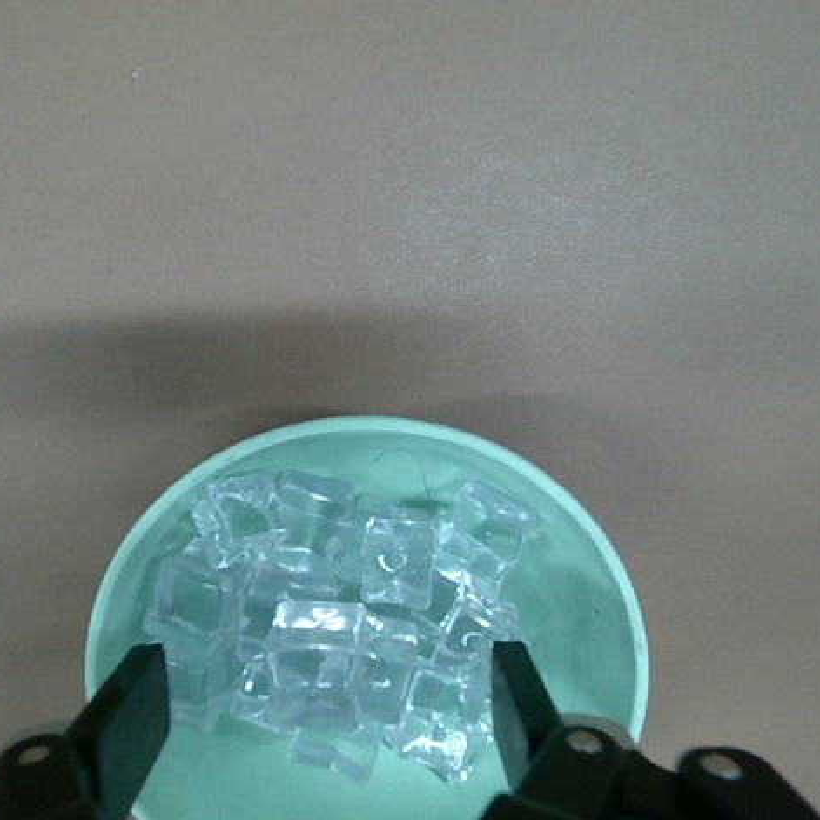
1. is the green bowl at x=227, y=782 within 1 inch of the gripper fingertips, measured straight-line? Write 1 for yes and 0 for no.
0
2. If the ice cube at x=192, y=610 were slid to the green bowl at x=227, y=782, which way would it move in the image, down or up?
Down
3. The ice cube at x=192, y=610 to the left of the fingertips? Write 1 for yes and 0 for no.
1
